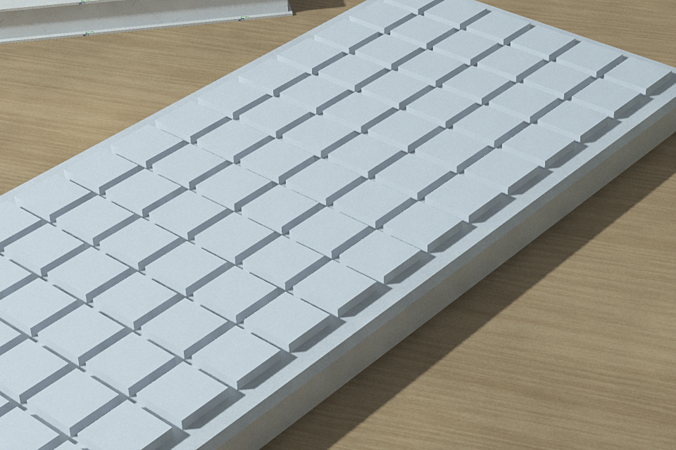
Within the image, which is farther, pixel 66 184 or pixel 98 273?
pixel 66 184

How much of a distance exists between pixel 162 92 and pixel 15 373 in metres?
0.176

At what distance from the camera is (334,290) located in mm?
406

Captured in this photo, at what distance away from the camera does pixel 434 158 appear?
0.460m

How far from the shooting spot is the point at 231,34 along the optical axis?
569mm

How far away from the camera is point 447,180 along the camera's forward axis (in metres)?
0.454

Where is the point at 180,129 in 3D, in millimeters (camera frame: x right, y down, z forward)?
(-50, -30, 479)

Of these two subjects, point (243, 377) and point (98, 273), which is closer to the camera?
point (243, 377)

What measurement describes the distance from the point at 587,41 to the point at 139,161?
166 millimetres

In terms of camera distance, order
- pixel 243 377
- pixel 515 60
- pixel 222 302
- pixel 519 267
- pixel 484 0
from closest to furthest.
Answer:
pixel 243 377
pixel 222 302
pixel 519 267
pixel 515 60
pixel 484 0

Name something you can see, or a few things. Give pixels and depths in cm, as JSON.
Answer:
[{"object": "keyboard", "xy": [300, 221], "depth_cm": 43.7}]

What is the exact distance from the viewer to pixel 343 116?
48.2 cm

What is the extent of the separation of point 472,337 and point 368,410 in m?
0.041

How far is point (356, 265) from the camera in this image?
1.365 feet

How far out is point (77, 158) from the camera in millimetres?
471

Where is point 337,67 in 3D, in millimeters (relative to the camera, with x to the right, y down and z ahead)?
(0, -53, 509)

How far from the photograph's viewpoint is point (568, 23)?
569 mm

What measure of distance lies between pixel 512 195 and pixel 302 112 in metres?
0.078
